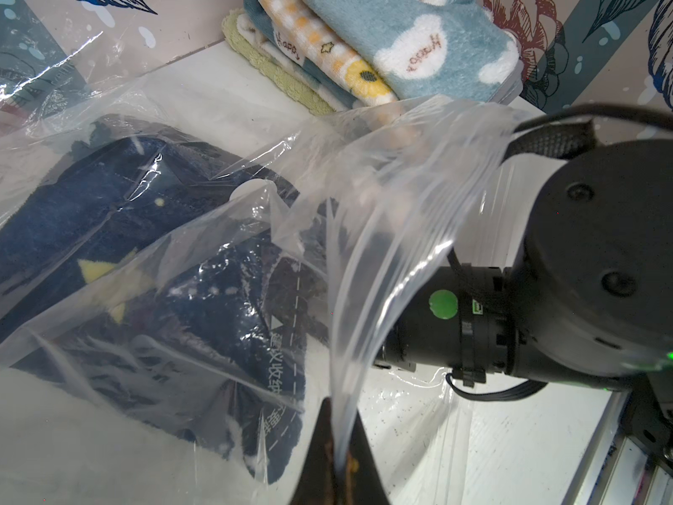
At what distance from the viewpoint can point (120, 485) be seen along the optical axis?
22.6 centimetres

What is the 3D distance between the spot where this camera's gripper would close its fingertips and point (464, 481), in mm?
232

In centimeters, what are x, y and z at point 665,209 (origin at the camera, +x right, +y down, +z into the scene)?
(8.3, -1.0, 7.1)

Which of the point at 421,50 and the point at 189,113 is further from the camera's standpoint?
the point at 189,113

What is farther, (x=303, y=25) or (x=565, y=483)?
(x=303, y=25)

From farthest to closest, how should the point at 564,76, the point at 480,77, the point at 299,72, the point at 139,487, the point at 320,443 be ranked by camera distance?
the point at 564,76, the point at 299,72, the point at 480,77, the point at 139,487, the point at 320,443

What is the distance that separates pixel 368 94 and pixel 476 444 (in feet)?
1.097

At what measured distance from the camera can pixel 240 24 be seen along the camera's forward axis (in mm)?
414

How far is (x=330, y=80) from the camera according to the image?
1.132 feet

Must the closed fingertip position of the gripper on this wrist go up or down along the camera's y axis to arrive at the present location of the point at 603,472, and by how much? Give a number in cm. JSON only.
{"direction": "down", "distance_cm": 14.0}

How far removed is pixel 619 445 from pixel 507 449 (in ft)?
0.371

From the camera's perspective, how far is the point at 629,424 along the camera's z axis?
277mm

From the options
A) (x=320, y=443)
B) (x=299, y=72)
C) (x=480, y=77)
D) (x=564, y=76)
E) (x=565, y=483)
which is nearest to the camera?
(x=320, y=443)

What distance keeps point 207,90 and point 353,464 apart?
1.568 ft

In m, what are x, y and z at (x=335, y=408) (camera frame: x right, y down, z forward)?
(0.000, 0.044, 0.087)

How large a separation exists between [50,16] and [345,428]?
1.847ft

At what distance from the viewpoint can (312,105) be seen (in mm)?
398

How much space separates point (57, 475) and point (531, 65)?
80.4 cm

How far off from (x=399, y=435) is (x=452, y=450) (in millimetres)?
49

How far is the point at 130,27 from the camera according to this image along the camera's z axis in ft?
1.338

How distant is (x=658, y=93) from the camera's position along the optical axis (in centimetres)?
42.1

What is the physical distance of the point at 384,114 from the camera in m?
0.296

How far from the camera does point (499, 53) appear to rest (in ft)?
1.010

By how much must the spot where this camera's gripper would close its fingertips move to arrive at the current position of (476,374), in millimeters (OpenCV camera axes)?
(68, 7, 42)

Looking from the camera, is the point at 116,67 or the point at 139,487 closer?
the point at 139,487

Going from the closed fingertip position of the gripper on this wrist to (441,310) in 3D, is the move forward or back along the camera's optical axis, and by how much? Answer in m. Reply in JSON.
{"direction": "forward", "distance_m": 0.050}

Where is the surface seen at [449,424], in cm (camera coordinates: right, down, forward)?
(10.4, 14.8, 26.4)
